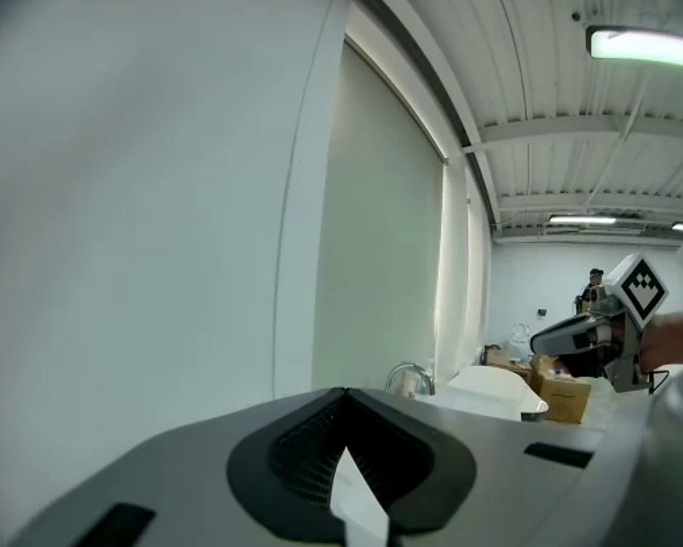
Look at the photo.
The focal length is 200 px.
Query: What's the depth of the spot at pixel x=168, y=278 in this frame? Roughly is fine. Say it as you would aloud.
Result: Two hundred thirty-eight millimetres.
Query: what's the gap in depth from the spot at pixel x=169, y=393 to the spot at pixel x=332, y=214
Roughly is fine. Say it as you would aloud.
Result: Four hundred thirty-nine millimetres.
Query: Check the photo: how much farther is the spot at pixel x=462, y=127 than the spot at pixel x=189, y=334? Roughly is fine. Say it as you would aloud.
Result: One thousand two hundred six millimetres.
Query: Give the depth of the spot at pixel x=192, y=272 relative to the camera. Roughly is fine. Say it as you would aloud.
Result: Two hundred sixty-four millimetres.
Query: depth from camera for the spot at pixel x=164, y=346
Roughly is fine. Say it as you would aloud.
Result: Two hundred twenty-seven millimetres.
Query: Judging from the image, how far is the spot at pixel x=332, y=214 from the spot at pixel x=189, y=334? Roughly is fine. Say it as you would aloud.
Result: Five hundred thirty-two millimetres.
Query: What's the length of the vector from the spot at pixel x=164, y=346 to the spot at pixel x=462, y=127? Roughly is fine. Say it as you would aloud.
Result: Two thousand three hundred one millimetres.
